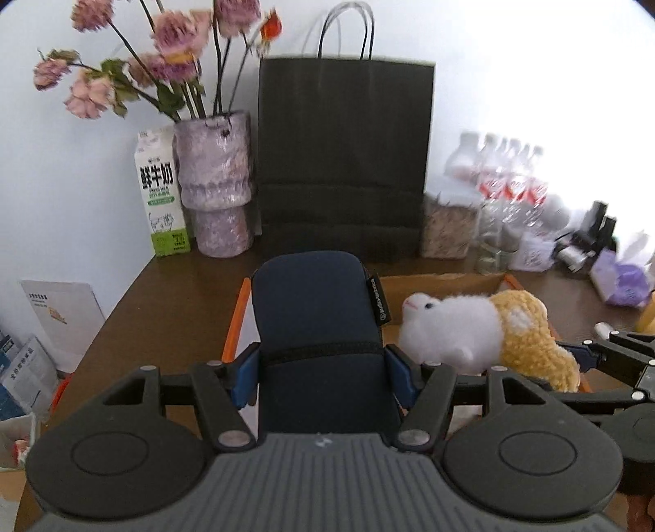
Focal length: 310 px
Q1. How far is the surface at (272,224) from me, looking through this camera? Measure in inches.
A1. 19.0

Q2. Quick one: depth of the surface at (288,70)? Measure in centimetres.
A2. 36.3

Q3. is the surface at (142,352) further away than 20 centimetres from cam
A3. Yes

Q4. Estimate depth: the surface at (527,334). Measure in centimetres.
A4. 15.4

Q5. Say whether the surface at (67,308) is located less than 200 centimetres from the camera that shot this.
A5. Yes

